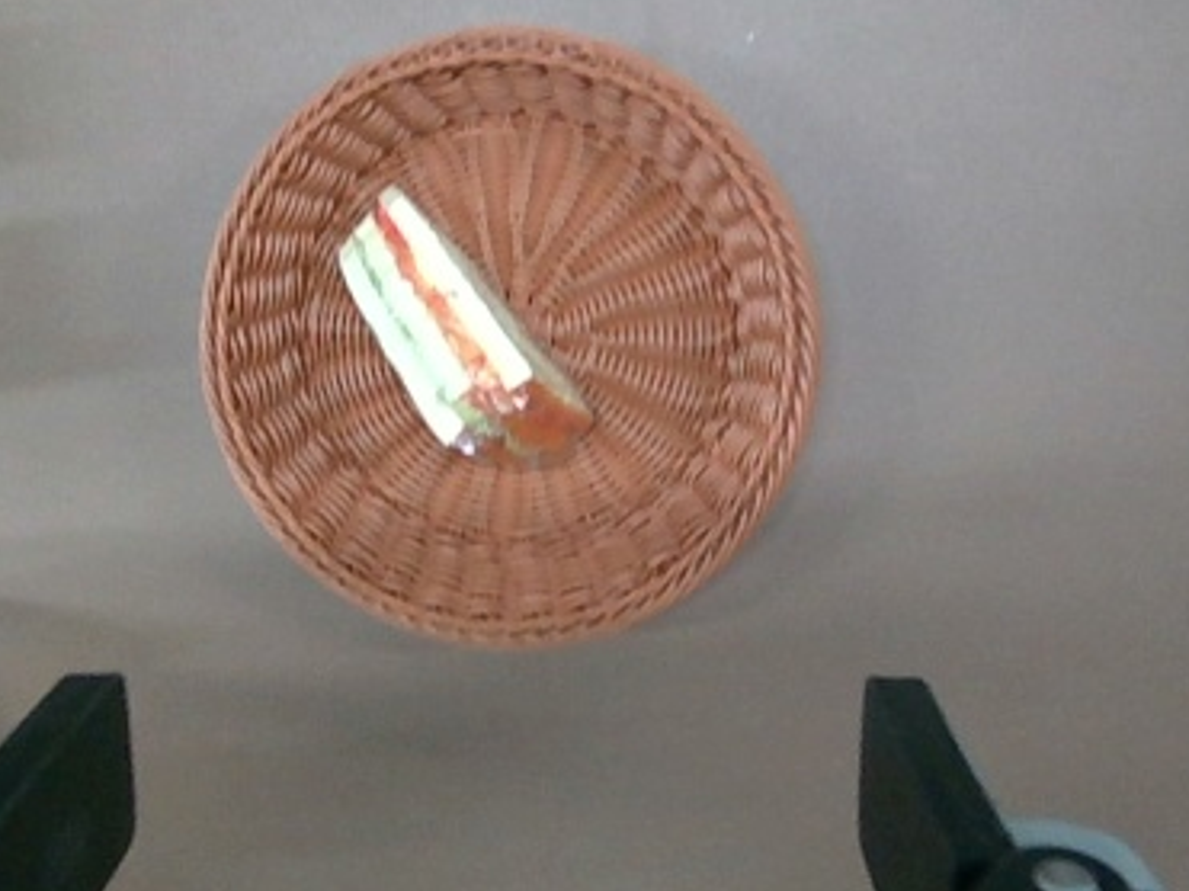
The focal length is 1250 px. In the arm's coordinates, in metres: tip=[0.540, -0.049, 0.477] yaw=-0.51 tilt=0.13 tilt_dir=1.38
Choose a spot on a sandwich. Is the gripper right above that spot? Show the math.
Sandwich: at (463, 331)
Spot straight below the gripper: (608, 361)
Gap right in the image ≈ -0.061 m
Gap up in the image ≈ 0.022 m
Image right, in the arm's axes = (cos(yaw), sin(yaw)) = (cos(-0.51), sin(-0.51)) = (0.873, -0.488)
Image up, in the arm's axes = (-sin(yaw), cos(yaw)) = (0.488, 0.873)
Move = gap right · image right + gap up · image up = -0.061 · (0.873, -0.488) + 0.022 · (0.488, 0.873) = (-0.043, 0.049) m
Target = tip + move = (0.540, -0.049) + (-0.043, 0.049) = (0.497, 0.000) m
Distance to move = √((-0.043)² + 0.049²) = 0.065 m
Lined up (within 0.02 m)? 0.065 ≥ 0.02, so no
